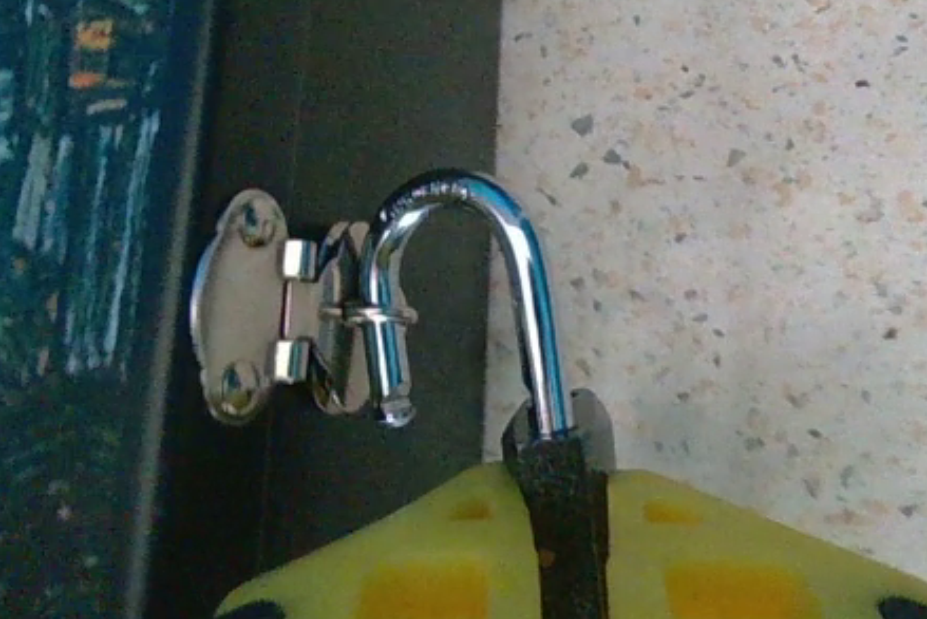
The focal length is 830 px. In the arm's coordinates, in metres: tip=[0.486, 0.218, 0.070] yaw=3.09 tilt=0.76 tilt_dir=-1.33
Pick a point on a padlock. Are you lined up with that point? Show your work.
Padlock: pixel (566, 537)
Spot straight below the gripper: (579, 516)
Error right in the image ≈ 0.002 m
Error up in the image ≈ -0.001 m
Image right, in the arm's axes = (cos(yaw), sin(yaw)) = (cos(3.09), sin(3.09)) = (-0.999, 0.052)
Image up, in the arm's axes = (-sin(yaw), cos(yaw)) = (-0.052, -0.999)
Move = error right × image right + error up × image up = 0.002 × (-0.999, 0.052) + (-0.001) × (-0.052, -0.999) = (-0.002, 0.001) m
New position = tip + move = (0.486, 0.218) + (-0.002, 0.001) = (0.484, 0.219) m
Length of the move = √((-0.002)² + 0.001²) = 0.002 m
Lined up (within 0.02 m)? 0.002 < 0.02, so yes
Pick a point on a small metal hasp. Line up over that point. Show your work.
Small metal hasp: pixel (248, 315)
Spot straight below the gripper: (579, 516)
Error right in the image ≈ -0.027 m
Error up in the image ≈ 0.021 m
Image right, in the arm's axes = (cos(yaw), sin(yaw)) = (cos(3.09), sin(3.09)) = (-0.999, 0.052)
Image up, in the arm's axes = (-sin(yaw), cos(yaw)) = (-0.052, -0.999)
Move = error right × image right + error up × image up = -0.027 × (-0.999, 0.052) + 0.021 × (-0.052, -0.999) = (0.026, -0.022) m
New position = tip + move = (0.486, 0.218) + (0.026, -0.022) = (0.512, 0.196) m
Length of the move = √(0.026² + (-0.022)²) = 0.034 m
Lined up before moving (within 0.02 m)? 0.034 ≥ 0.02, so no
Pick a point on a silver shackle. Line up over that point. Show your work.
Silver shackle: pixel (539, 330)
Spot straight below the gripper: (579, 516)
Error right in the image ≈ -0.001 m
Error up in the image ≈ 0.020 m
Image right, in the arm's axes = (cos(yaw), sin(yaw)) = (cos(3.09), sin(3.09)) = (-0.999, 0.052)
Image up, in the arm's axes = (-sin(yaw), cos(yaw)) = (-0.052, -0.999)
Move = error right × image right + error up × image up = -0.001 × (-0.999, 0.052) + 0.020 × (-0.052, -0.999) = (0.000, -0.020) m
New position = tip + move = (0.486, 0.218) + (0.000, -0.020) = (0.486, 0.198) m
Length of the move = √(0.000² + (-0.020)²) = 0.02000 m
Lined up before moving (within 0.02 m)? 0.02000 ≥ 0.02, so no
